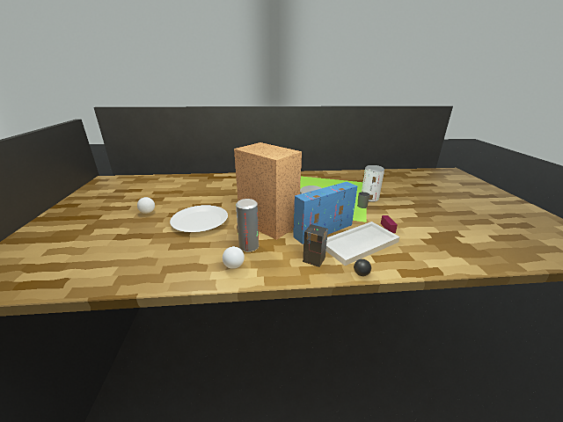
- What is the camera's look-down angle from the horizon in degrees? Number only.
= 27
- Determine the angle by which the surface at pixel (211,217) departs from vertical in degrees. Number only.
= 90
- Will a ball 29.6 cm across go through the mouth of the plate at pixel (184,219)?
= No.
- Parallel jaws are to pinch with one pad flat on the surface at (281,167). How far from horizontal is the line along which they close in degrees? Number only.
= 0
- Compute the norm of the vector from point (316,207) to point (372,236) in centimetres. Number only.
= 19.1
